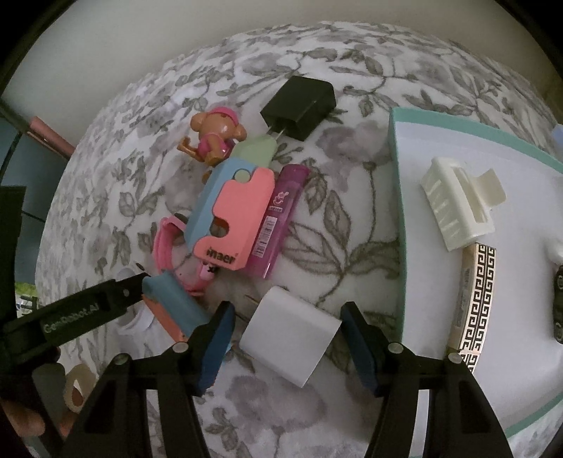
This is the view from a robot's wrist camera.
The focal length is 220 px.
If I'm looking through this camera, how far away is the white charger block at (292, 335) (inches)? Maybe 4.0in.
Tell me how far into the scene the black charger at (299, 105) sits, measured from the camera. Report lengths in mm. 132mm or so.
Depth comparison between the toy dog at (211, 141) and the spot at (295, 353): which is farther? Probably the toy dog at (211, 141).
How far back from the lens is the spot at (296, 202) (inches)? Around 5.4in.
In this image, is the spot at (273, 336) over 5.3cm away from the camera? yes
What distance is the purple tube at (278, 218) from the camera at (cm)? Depth: 13.1cm.
